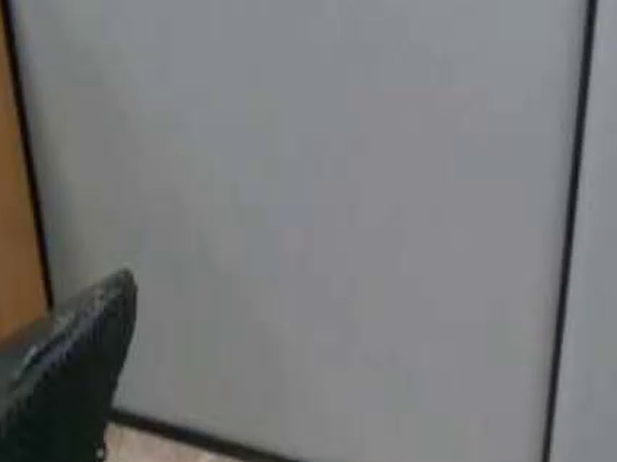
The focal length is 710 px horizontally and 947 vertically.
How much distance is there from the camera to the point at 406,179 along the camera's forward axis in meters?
0.604

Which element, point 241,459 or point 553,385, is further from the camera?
point 241,459

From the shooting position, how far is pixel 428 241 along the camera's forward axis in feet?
2.010

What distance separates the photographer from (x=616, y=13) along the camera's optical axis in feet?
1.641

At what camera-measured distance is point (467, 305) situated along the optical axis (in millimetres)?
615

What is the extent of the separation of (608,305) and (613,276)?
0.066 ft

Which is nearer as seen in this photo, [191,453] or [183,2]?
[183,2]

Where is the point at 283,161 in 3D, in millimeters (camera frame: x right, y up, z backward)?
(-20, 46, -641)

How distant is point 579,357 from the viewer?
23.17 inches

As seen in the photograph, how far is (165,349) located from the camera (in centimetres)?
77.5

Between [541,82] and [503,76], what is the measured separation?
0.097 ft

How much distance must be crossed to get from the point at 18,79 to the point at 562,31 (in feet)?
1.746

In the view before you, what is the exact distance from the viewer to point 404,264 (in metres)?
0.627

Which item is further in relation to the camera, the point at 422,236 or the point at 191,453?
the point at 191,453

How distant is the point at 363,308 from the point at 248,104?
0.172 m

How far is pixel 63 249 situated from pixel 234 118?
25.8 centimetres

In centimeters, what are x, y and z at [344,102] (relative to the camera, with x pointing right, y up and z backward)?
(3.2, 8.1, -60.3)

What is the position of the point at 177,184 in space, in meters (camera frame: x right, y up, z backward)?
(-0.125, 0.033, -0.709)

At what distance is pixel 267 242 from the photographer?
2.214 ft

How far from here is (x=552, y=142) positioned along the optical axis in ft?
1.796

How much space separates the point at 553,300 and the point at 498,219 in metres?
0.072
